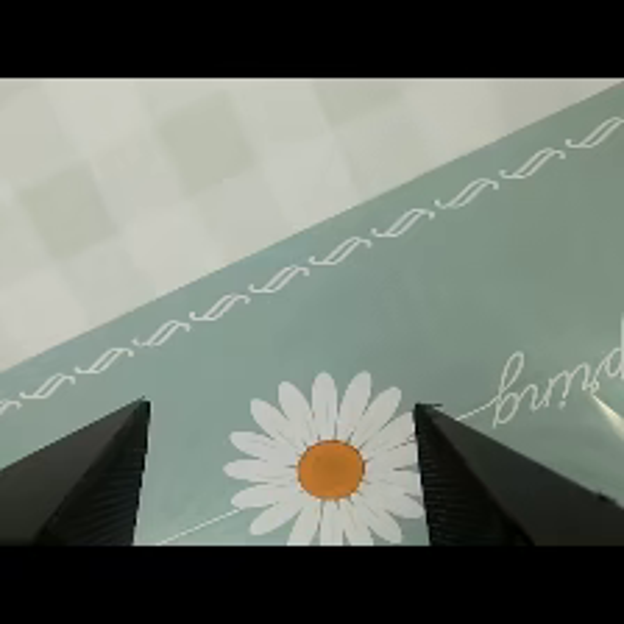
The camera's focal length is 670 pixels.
Question: Is the spot at (x=391, y=274) less than 19 cm out from the lens? (Y/N)
Answer: N.

Question: How far does the spot at (x=586, y=430) lie from the point of view of this shot (cm)? Answer in a sentence.
Answer: The z-distance from the camera to the spot at (x=586, y=430) is 37.7 cm.

Question: At what distance from the camera does the spot at (x=619, y=185) appear (cm)? Answer in a sentence.
Answer: The range from the camera to the spot at (x=619, y=185) is 34.3 cm.

Question: How far is the spot at (x=477, y=271) away from the spot at (x=310, y=146) (cm)? Answer in a sentence.
Answer: Measured point to point, the spot at (x=477, y=271) and the spot at (x=310, y=146) are 10.9 cm apart.

Question: please estimate depth for the spot at (x=310, y=146)
In cm, please. Answer in a sentence.
Answer: The camera is separated from the spot at (x=310, y=146) by 33.3 cm.

Question: Tell me the distance between the camera and the spot at (x=396, y=355). In cm, please. Answer in a sentence.
Answer: The spot at (x=396, y=355) has a depth from the camera of 36.3 cm.

Question: Estimate depth: the spot at (x=477, y=271). In cm, please. Answer in a sentence.
Answer: In camera coordinates, the spot at (x=477, y=271) has a depth of 35.3 cm.

